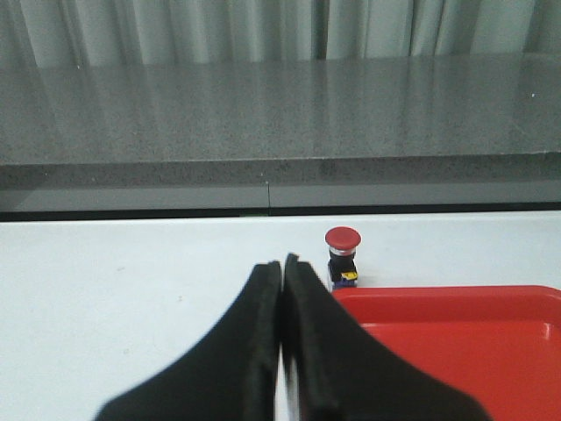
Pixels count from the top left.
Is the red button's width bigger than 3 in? no
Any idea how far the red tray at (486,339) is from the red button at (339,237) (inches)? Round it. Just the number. 7
